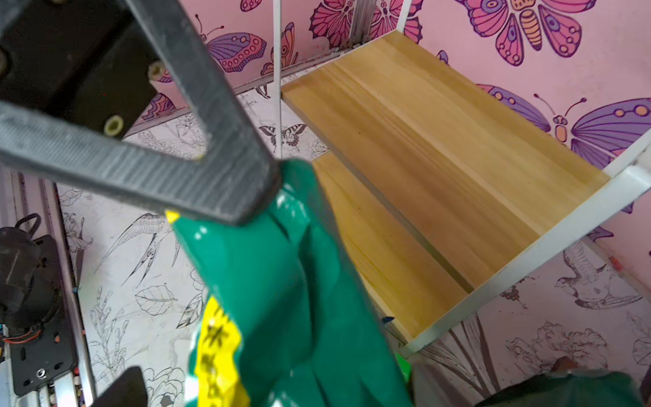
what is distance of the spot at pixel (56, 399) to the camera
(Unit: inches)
14.9 inches
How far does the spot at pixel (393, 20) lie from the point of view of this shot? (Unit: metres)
0.771 metres
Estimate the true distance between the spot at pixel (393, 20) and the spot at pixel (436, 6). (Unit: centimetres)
11.5 centimetres
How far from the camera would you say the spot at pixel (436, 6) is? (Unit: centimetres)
67.8 centimetres
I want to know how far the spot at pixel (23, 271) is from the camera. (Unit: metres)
0.334 metres
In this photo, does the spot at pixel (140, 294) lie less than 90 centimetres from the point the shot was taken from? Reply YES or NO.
YES
